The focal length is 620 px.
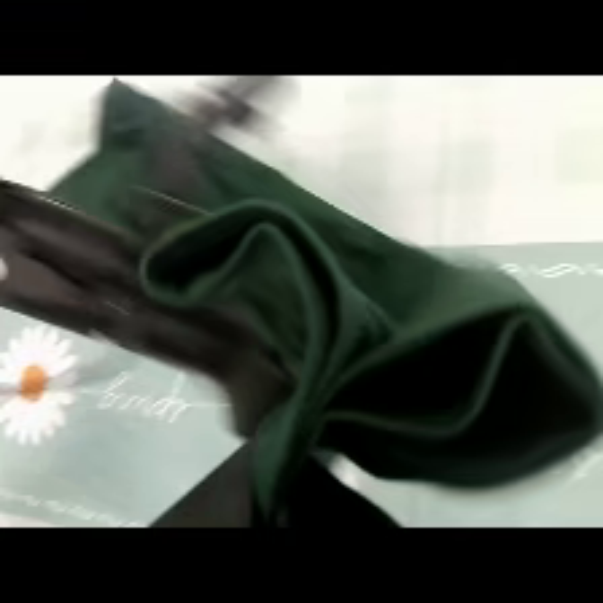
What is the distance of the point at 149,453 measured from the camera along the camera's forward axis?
549mm

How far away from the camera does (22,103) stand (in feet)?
2.358

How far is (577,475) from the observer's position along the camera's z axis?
38.4 centimetres

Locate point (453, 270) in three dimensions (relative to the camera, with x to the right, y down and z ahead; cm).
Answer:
(13.7, -4.6, 44.2)

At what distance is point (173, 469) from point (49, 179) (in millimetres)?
356

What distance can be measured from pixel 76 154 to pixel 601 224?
19.91 inches

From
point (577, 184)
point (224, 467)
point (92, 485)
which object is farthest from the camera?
point (92, 485)

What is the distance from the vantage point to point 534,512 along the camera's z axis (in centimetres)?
39.2

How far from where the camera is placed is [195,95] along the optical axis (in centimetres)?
59.5

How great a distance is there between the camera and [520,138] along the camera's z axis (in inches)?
17.20

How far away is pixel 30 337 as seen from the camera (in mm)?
650

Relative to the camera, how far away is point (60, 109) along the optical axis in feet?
2.252

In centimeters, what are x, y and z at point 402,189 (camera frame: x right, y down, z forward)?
(10.8, -11.1, 47.3)

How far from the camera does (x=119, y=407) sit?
1.885 feet

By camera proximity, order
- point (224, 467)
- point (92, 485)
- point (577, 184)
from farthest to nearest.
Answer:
1. point (92, 485)
2. point (577, 184)
3. point (224, 467)

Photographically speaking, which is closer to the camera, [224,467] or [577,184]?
[224,467]

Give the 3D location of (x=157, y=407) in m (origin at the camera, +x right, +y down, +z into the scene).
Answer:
(-0.094, 0.065, 0.553)

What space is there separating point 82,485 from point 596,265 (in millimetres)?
464

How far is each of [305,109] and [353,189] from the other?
9.3cm

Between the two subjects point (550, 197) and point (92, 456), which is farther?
point (92, 456)

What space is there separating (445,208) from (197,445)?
276mm

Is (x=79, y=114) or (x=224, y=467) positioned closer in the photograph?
(x=224, y=467)

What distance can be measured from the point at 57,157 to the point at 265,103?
0.257m
